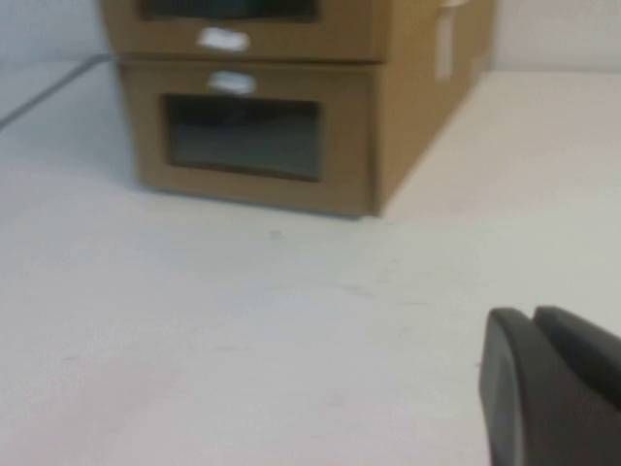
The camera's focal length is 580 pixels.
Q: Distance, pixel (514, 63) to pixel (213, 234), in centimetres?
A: 46.2 cm
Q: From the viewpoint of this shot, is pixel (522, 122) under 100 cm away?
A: yes
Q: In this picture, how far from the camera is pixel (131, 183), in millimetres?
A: 683 mm
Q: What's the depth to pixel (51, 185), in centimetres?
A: 71.1 cm
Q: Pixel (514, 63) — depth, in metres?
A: 0.757 m
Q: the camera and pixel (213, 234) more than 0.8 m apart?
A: no
